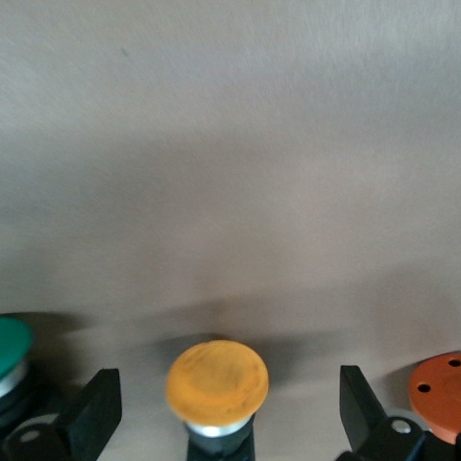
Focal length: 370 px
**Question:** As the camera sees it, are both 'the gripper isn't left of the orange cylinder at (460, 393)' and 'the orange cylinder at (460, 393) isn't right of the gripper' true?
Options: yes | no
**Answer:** no

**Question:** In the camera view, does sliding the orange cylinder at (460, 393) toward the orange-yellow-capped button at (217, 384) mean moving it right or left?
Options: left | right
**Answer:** left

